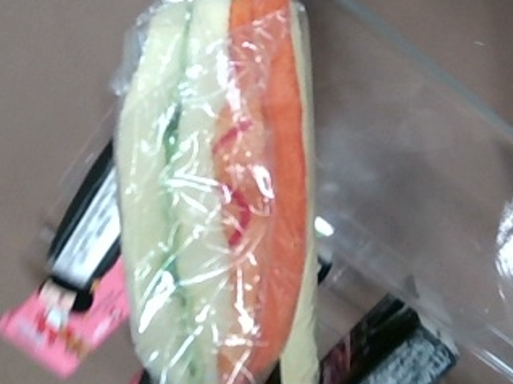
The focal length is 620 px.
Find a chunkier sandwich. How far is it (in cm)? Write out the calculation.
Pixel: (215, 150)
Endpoints: (125, 260), (313, 252)
Size in pixels = √((313 − 125)² + (260 − 252)²) = 188 px
True size ≈ 4.2 cm
Depth = focal length × true size ÷ size in pixels = 620 × 4.2 ÷ 188 = 13.9 cm
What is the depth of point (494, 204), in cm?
39.1
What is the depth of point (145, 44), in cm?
16.1
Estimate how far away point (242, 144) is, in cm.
14.7
